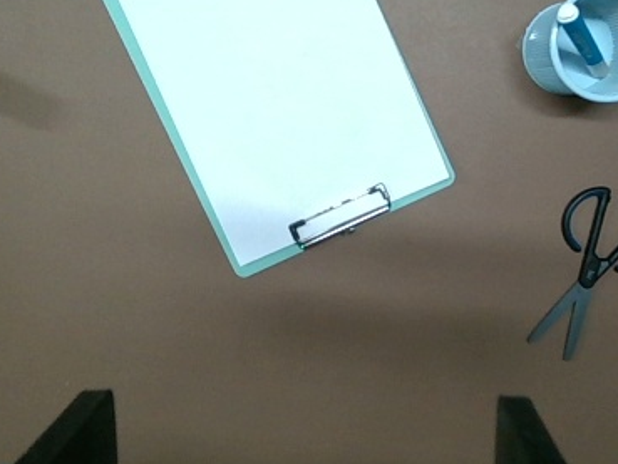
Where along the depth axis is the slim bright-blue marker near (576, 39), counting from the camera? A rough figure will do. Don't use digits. forty-nine centimetres
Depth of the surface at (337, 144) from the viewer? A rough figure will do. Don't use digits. fifty-eight centimetres
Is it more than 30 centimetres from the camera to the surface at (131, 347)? yep
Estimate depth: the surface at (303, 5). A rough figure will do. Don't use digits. fifty-six centimetres
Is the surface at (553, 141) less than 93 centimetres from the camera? yep
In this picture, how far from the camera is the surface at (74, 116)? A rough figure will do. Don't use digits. sixty centimetres
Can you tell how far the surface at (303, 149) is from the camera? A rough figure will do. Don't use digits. fifty-nine centimetres
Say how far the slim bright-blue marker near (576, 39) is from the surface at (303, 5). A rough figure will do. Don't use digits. twenty-three centimetres
